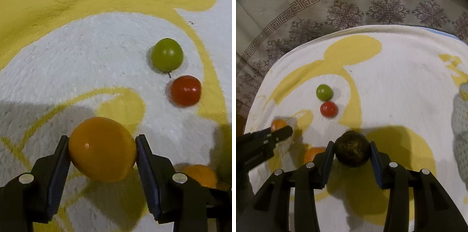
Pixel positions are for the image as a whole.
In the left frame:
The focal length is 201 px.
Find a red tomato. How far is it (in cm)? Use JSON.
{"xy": [186, 90], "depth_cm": 15.6}
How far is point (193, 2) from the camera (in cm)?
21.6
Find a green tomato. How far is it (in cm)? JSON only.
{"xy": [167, 54], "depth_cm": 16.2}
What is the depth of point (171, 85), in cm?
16.7
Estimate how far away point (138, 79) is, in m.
0.175
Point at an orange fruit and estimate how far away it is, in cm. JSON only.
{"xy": [101, 150], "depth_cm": 10.0}
